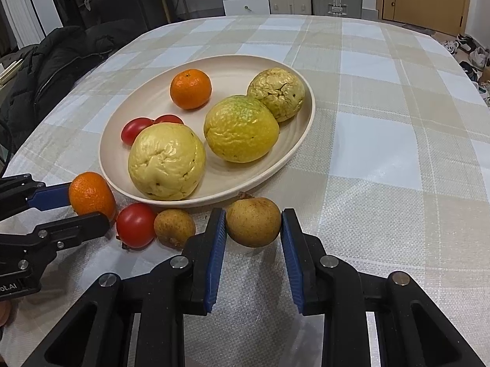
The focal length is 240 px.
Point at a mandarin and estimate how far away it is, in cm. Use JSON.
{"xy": [190, 89], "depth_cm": 22.6}
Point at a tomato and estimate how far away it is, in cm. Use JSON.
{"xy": [135, 224], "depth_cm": 14.0}
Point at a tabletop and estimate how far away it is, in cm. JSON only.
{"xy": [398, 162], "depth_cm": 17.2}
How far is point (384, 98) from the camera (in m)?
0.228
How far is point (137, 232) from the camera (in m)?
0.140
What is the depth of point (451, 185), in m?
0.148
